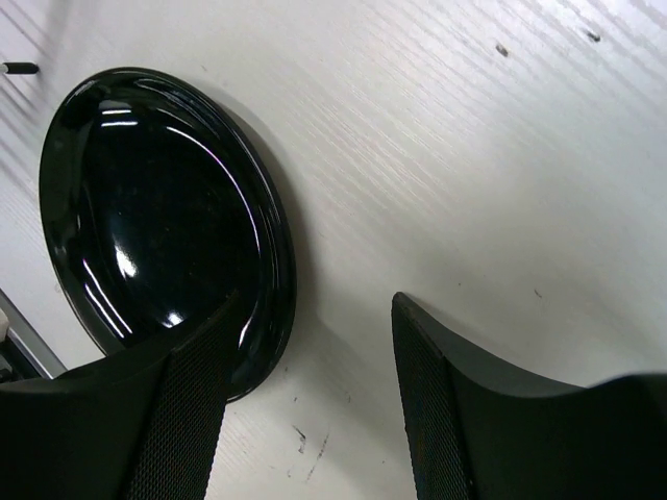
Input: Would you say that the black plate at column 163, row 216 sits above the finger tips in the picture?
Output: yes
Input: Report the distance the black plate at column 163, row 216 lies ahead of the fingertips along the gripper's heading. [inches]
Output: 1.9 in
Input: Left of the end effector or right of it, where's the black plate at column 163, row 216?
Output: left
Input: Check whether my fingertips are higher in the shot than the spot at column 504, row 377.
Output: yes
